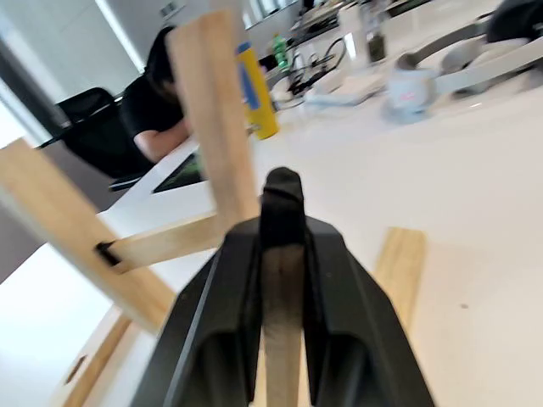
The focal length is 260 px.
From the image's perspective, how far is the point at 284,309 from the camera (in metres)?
0.08

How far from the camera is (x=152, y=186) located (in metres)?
0.79

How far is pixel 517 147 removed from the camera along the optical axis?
11.52 inches

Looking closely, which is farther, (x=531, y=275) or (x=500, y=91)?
(x=500, y=91)

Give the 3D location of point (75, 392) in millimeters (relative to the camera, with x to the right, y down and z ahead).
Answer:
(-214, 189, 272)

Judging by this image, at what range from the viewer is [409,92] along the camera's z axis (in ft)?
1.36

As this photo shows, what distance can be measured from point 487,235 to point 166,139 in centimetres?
106.7

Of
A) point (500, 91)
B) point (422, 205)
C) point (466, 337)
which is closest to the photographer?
point (466, 337)

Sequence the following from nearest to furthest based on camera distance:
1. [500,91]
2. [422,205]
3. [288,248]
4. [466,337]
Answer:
[288,248]
[466,337]
[422,205]
[500,91]

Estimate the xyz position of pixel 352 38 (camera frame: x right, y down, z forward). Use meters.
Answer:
(0.219, -0.508, 0.742)

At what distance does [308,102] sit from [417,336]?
68.8 centimetres

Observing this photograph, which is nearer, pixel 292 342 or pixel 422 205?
pixel 292 342

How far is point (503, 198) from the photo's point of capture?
0.832ft

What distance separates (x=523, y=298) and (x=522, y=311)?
1.1 cm

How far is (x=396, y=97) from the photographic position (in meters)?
0.45

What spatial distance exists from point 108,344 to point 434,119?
1.830 feet

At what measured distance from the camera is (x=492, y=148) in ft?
1.01

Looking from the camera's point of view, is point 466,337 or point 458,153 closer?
point 466,337

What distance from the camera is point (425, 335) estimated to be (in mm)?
196

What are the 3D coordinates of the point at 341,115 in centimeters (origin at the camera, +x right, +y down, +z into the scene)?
(14.7, -22.5, 58.4)

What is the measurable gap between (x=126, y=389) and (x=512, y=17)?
77.7 cm

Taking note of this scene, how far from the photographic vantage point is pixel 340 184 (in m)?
0.39
